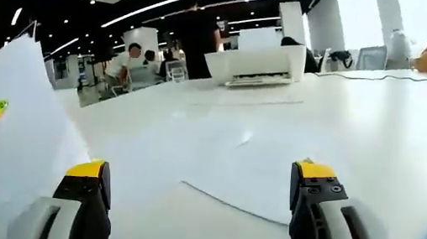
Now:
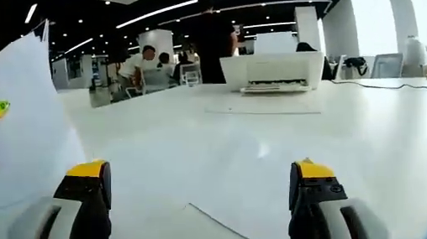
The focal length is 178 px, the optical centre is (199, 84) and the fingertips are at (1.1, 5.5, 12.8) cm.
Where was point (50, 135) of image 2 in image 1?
[50, 133]
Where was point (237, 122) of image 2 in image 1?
[224, 114]
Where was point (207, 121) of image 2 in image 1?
[195, 115]
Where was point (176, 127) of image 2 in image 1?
[166, 119]
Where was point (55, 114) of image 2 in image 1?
[53, 112]
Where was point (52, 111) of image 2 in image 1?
[50, 109]
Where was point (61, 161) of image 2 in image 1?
[61, 157]
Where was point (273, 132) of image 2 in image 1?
[259, 122]
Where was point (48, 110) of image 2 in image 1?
[46, 108]
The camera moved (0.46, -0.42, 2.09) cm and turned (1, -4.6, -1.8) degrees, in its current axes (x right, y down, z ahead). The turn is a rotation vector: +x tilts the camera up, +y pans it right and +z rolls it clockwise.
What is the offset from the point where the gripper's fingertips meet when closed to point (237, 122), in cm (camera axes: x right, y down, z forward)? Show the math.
In image 1: (224, 114)
Lens distortion: small
Corrected for the turn = (224, 114) rotated by (-1, 4.6, 1.8) degrees = (238, 119)
Shift in y = 119 - 122 = -3 px, too small to triangulate
Depth: about 35.9 cm
Right of the camera: about 7.9 cm
Down from the camera: about 7.7 cm
From the fingertips = (right, down, depth) - fingertips = (7.9, 7.7, 35.9) - (1.1, 5.5, 12.8) = (6.8, 2.2, 23.1) cm
Between the fingers? no
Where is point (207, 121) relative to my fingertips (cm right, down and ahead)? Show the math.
In image 1: (195, 115)
Lens distortion: small
Corrected for the turn = (195, 115) rotated by (-1, 4.6, 1.8) degrees = (208, 118)
Shift in y = 118 - 121 = -3 px, too small to triangulate
Depth: about 38.6 cm
Right of the camera = (x - centre x) * depth / focal length = (207 - 199) * 38.6 / 178 = 1.7 cm
Down from the camera = (y - centre y) * depth / focal length = (121 - 84) * 38.6 / 178 = 8.0 cm
From the fingertips = (right, down, depth) - fingertips = (1.7, 8.0, 38.6) - (1.1, 5.5, 12.8) = (0.6, 2.5, 25.8) cm
Between the fingers? no
